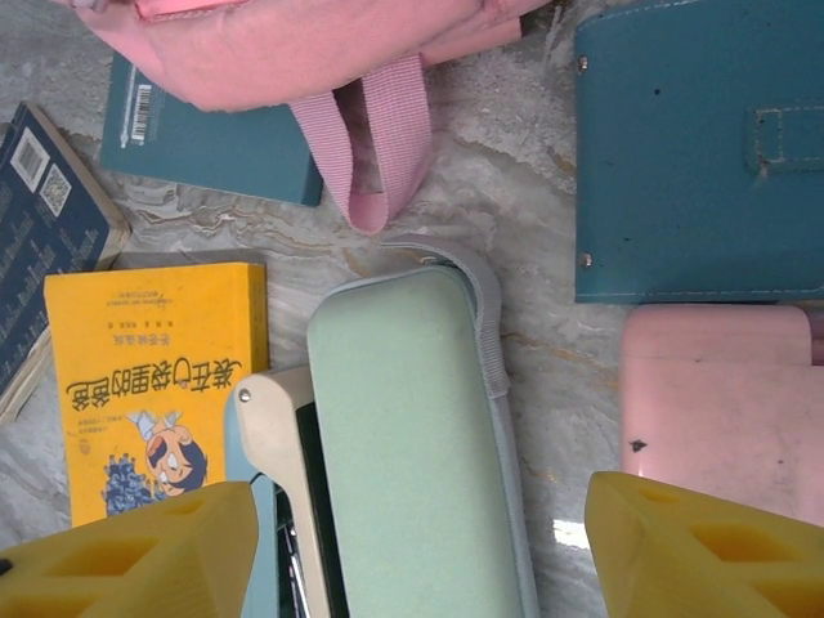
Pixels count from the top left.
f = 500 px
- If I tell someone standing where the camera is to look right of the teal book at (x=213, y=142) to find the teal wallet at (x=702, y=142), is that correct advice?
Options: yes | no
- yes
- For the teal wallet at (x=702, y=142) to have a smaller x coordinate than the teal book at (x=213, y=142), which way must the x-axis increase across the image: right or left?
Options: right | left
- left
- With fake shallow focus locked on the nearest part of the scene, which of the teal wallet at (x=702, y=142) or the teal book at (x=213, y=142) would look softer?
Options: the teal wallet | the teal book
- the teal book
